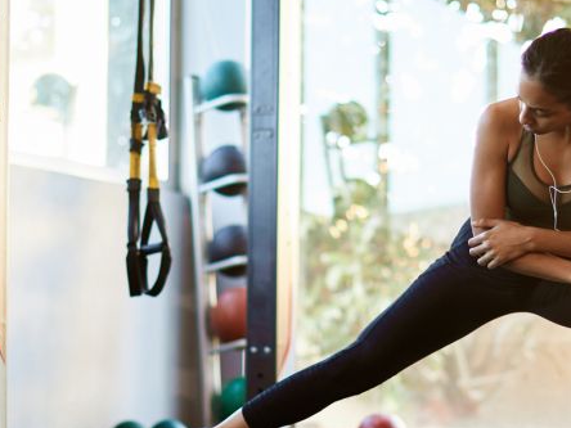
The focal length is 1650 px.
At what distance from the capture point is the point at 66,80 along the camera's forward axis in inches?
238

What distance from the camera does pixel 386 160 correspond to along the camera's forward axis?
6.68 meters

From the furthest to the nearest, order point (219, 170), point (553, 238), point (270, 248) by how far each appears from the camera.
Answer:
point (219, 170) > point (270, 248) > point (553, 238)

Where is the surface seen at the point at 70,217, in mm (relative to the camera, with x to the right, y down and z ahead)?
(-778, 14, 5941)

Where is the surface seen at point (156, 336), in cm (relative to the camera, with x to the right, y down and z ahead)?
(-50, 48, 640)

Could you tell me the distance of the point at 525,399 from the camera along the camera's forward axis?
20.9ft

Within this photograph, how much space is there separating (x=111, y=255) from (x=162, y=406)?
0.65 metres

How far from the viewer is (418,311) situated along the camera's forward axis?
370 cm

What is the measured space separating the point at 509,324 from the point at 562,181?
271 centimetres

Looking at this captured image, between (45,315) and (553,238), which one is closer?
(553,238)

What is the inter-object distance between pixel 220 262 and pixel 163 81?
0.87 metres

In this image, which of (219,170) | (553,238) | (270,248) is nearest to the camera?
(553,238)

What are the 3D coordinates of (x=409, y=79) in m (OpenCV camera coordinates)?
(0.50, -0.55, 6.66)

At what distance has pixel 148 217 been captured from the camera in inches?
174

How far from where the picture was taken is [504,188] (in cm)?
378

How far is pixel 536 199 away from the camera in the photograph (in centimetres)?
375

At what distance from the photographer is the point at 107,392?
6.06 m

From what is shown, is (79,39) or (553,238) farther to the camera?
(79,39)

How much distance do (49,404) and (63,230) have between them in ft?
2.06

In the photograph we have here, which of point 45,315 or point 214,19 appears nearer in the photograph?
point 45,315

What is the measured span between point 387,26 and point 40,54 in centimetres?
154

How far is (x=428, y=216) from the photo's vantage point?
6622 millimetres

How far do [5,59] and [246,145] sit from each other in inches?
84.6
